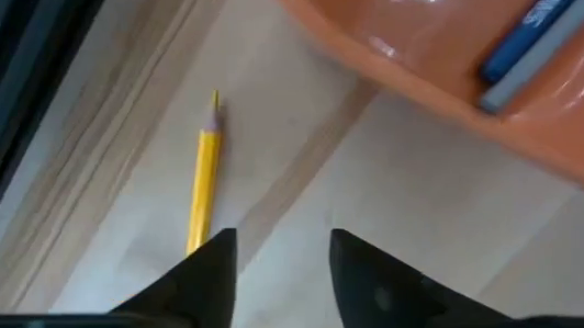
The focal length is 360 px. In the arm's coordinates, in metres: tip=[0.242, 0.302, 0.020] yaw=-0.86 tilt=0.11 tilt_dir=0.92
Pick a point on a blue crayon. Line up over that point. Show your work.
Blue crayon: at (535, 34)
Where the gripper would land: (285, 216)
Offset right in the picture ≈ 0.082 m
Offset up in the picture ≈ 0.066 m
Picture right, in the arm's axes = (cos(yaw), sin(yaw)) = (cos(-0.86), sin(-0.86)) = (0.652, -0.758)
Picture up, in the arm's axes = (-sin(yaw), cos(yaw)) = (0.758, 0.652)
Move = offset right × picture right + offset up × picture up = 0.082 × (0.652, -0.758) + 0.066 × (0.758, 0.652) = (0.103, -0.019) m
Target = tip + move = (0.242, 0.302) + (0.103, -0.019) = (0.345, 0.283) m
Length of the move = √(0.103² + (-0.019)²) = 0.105 m
Lined up to begin with (within 0.02 m)? 0.105 ≥ 0.02, so no
